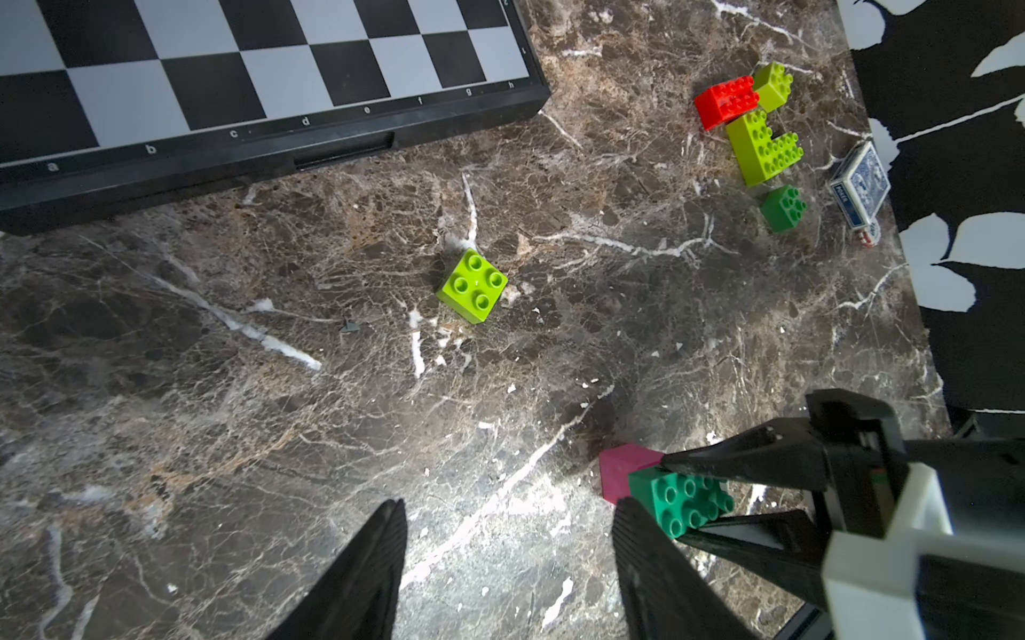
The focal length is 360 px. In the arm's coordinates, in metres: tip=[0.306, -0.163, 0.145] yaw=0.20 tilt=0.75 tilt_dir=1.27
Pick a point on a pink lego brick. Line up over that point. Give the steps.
Pink lego brick: at (628, 458)
Spot straight below the gripper: (414, 437)
Error right in the picture ≈ 0.139 m
Error up in the picture ≈ -0.018 m
Picture right, in the arm's axes = (cos(yaw), sin(yaw)) = (cos(0.20), sin(0.20)) = (0.980, 0.199)
Picture up, in the arm's axes = (-sin(yaw), cos(yaw)) = (-0.199, 0.980)
Move = error right × picture right + error up × picture up = 0.139 × (0.980, 0.199) + (-0.018) × (-0.199, 0.980) = (0.140, 0.010) m
Goal = tip + move = (0.306, -0.163) + (0.140, 0.010) = (0.446, -0.153) m
Length of the move = √(0.140² + 0.010²) = 0.140 m
Lined up already (within 0.02 m)? 0.140 ≥ 0.02, so no
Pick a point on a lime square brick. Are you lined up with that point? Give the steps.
Lime square brick: at (471, 289)
Spot straight below the gripper: (414, 437)
Error right in the picture ≈ 0.027 m
Error up in the picture ≈ 0.082 m
Picture right, in the arm's axes = (cos(yaw), sin(yaw)) = (cos(0.20), sin(0.20)) = (0.980, 0.199)
Picture up, in the arm's axes = (-sin(yaw), cos(yaw)) = (-0.199, 0.980)
Move = error right × picture right + error up × picture up = 0.027 × (0.980, 0.199) + 0.082 × (-0.199, 0.980) = (0.010, 0.086) m
Goal = tip + move = (0.306, -0.163) + (0.010, 0.086) = (0.316, -0.077) m
Length of the move = √(0.010² + 0.086²) = 0.087 m
Lined up (within 0.02 m)? 0.087 ≥ 0.02, so no
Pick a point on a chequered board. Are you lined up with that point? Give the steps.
Chequered board: at (115, 72)
Spot straight below the gripper: (414, 437)
Error right in the picture ≈ -0.137 m
Error up in the picture ≈ 0.153 m
Picture right, in the arm's axes = (cos(yaw), sin(yaw)) = (cos(0.20), sin(0.20)) = (0.980, 0.199)
Picture up, in the arm's axes = (-sin(yaw), cos(yaw)) = (-0.199, 0.980)
Move = error right × picture right + error up × picture up = -0.137 × (0.980, 0.199) + 0.153 × (-0.199, 0.980) = (-0.165, 0.123) m
Goal = tip + move = (0.306, -0.163) + (-0.165, 0.123) = (0.141, -0.040) m
Length of the move = √((-0.165)² + 0.123²) = 0.206 m
Lined up (within 0.02 m)? 0.206 ≥ 0.02, so no
